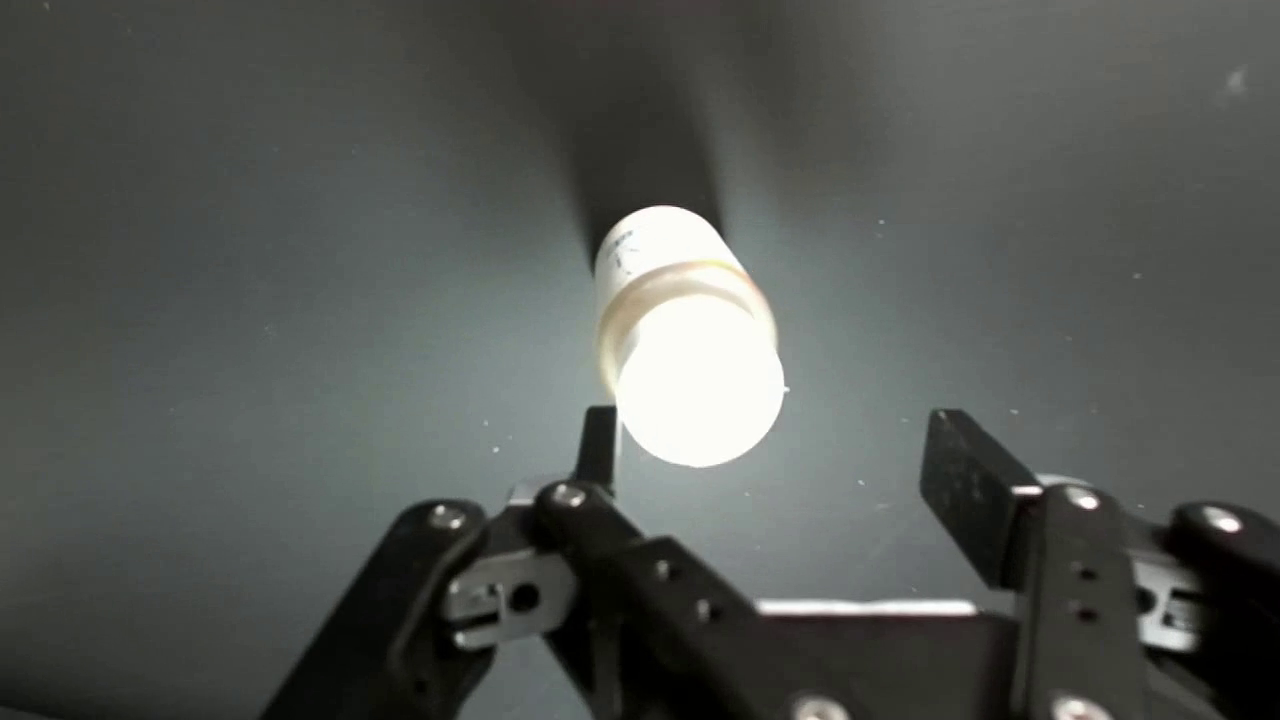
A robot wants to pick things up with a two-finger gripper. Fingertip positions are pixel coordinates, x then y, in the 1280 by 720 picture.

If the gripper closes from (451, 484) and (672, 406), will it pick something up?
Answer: No

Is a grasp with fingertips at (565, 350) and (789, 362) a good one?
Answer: Yes

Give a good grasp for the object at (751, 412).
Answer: [[563, 378], [801, 298]]

